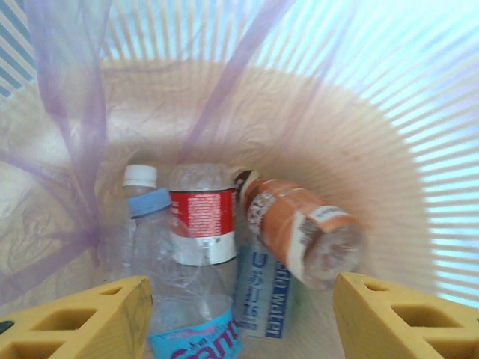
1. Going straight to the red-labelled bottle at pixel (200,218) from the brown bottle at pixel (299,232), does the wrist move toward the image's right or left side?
left
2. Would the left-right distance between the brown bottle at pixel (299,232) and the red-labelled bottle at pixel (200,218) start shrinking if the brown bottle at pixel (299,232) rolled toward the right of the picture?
no
